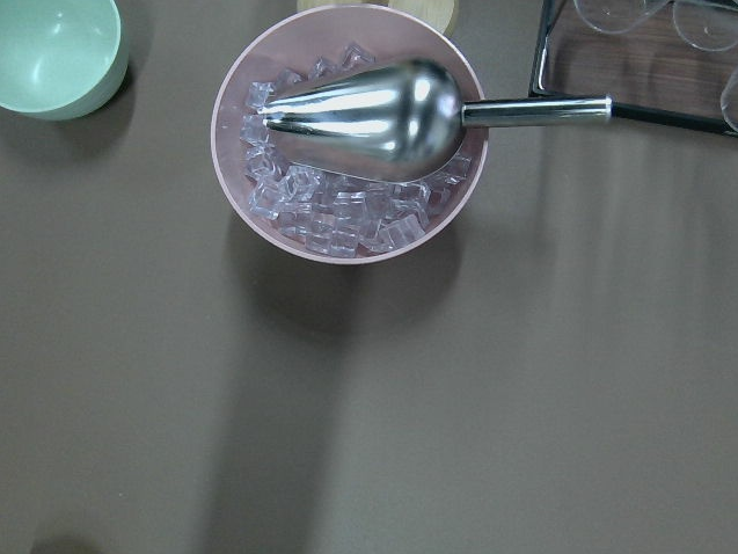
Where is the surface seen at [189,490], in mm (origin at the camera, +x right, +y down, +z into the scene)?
(-144, 171, 430)

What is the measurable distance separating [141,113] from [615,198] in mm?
430

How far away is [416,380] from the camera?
439 millimetres

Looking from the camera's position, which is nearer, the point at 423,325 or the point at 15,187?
the point at 423,325

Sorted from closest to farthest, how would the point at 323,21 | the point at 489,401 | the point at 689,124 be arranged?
the point at 323,21 < the point at 489,401 < the point at 689,124

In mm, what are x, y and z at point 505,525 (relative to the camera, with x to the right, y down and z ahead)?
(106, 194, 417)

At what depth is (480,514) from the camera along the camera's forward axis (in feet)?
1.375

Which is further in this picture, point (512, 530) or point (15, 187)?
point (15, 187)

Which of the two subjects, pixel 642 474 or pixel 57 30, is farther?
pixel 57 30

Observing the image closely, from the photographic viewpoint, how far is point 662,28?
0.484 m

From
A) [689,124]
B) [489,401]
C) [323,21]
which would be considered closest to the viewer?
[323,21]

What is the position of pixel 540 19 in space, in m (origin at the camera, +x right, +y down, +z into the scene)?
(0.159, -0.239, 0.494)

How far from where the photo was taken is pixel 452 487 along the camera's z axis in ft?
1.389

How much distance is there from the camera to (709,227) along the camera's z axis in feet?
1.490

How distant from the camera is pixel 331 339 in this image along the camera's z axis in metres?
0.448

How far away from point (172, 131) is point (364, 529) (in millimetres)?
379

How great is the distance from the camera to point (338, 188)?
410mm

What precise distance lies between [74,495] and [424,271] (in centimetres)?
33.8

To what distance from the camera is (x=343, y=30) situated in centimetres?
41.8

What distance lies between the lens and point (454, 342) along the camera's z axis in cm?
44.4

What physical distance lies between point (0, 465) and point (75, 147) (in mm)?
279

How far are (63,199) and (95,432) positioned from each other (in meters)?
0.206

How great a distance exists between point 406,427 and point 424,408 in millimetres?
21
